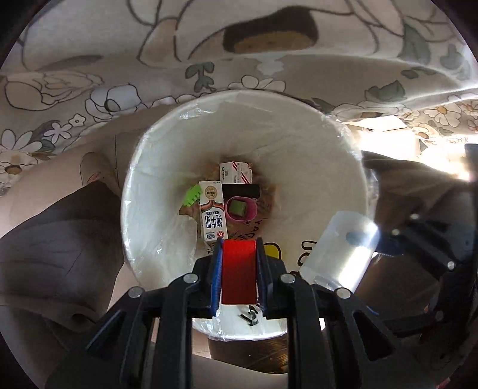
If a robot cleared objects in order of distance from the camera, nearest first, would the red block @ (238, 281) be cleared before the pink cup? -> yes
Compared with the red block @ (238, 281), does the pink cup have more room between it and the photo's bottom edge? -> yes
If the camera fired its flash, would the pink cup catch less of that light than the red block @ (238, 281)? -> yes
